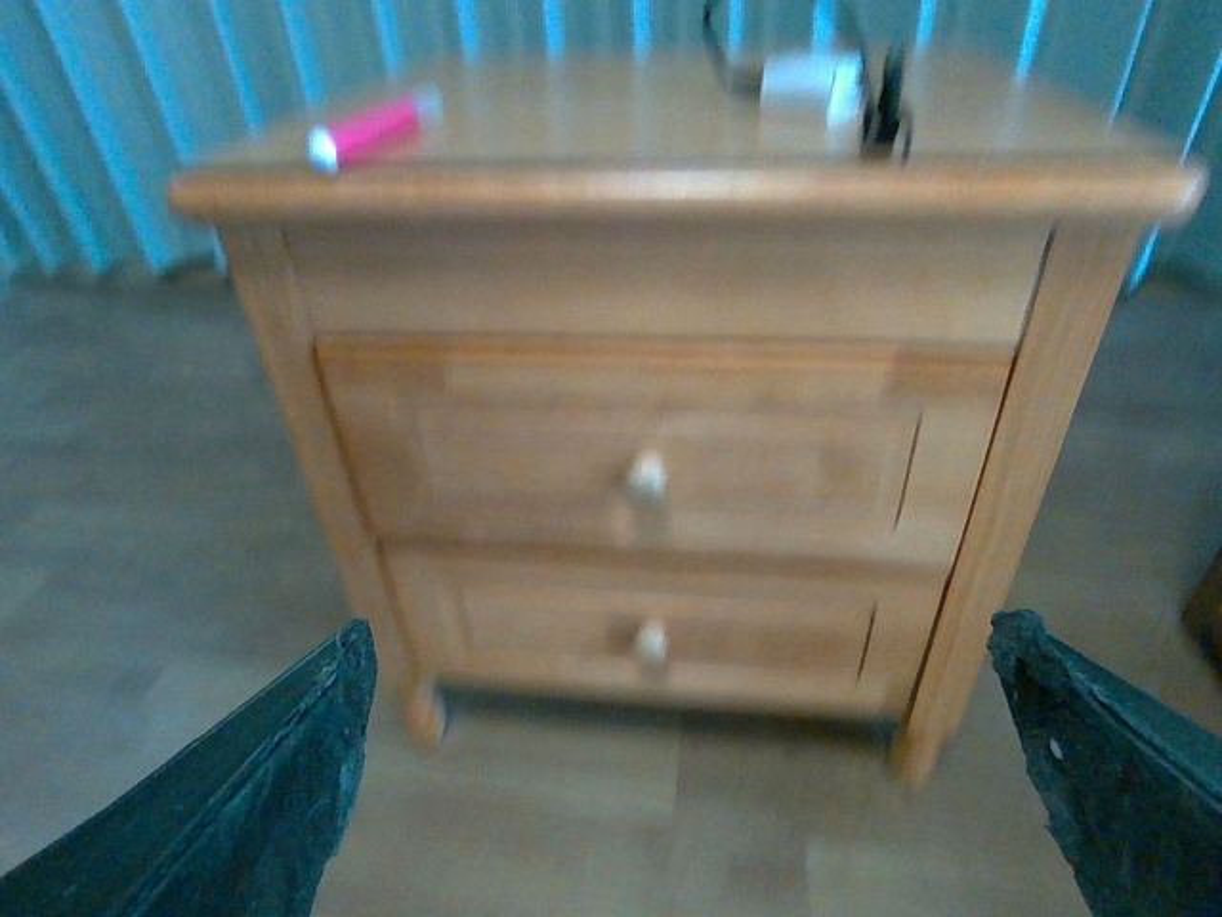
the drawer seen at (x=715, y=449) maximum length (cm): 37.4
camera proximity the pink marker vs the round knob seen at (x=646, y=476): pink marker
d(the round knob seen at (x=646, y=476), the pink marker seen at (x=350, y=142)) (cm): 23.6
